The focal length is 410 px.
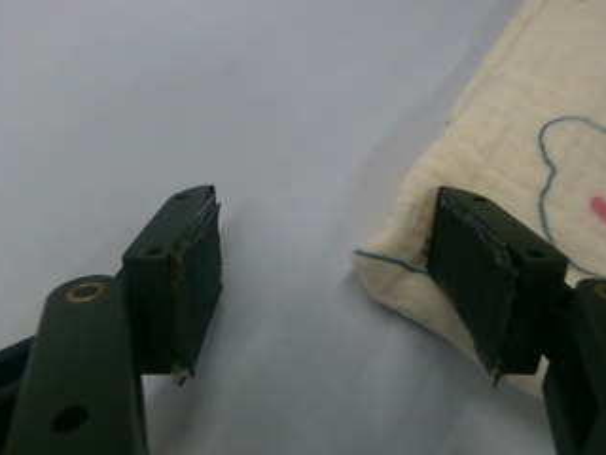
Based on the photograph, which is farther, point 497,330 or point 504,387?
point 504,387

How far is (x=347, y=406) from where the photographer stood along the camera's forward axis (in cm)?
10.3

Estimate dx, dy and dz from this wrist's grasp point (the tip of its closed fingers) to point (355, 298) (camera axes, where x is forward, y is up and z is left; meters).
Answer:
(0.003, -0.018, -0.006)

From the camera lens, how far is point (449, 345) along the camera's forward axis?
0.109 m

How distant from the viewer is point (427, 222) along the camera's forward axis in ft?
0.346

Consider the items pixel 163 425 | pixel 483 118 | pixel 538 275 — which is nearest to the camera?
pixel 538 275

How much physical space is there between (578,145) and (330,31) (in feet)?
0.310

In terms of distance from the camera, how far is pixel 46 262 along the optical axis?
11.0cm

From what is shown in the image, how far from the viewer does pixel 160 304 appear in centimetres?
7.2

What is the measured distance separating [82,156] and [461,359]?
0.409 ft

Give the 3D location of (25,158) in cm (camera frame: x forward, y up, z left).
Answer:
(12.3, 2.1, 8.4)

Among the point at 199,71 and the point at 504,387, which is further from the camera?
the point at 199,71

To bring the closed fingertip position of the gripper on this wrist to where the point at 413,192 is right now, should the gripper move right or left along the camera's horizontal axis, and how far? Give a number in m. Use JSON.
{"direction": "right", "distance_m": 0.020}

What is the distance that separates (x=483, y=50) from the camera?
162 mm

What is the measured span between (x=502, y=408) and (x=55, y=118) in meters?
0.156

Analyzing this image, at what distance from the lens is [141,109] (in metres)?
0.134

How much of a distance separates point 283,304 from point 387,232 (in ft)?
0.112

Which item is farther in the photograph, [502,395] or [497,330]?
[502,395]

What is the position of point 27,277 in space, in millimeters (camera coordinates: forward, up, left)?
(108, -13, 73)

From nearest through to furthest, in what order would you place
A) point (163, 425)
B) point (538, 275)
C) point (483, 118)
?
point (538, 275) → point (163, 425) → point (483, 118)

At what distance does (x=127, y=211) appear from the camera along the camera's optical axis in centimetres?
11.9

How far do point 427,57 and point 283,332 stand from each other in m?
0.117

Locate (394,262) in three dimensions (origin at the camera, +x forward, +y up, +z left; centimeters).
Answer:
(10.1, -0.9, -2.3)

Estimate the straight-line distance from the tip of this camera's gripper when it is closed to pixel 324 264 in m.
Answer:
0.011

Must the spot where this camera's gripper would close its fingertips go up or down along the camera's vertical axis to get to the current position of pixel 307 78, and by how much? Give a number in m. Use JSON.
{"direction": "up", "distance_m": 0.055}

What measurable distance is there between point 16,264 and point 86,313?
0.064m

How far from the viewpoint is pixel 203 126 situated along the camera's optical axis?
0.439 ft
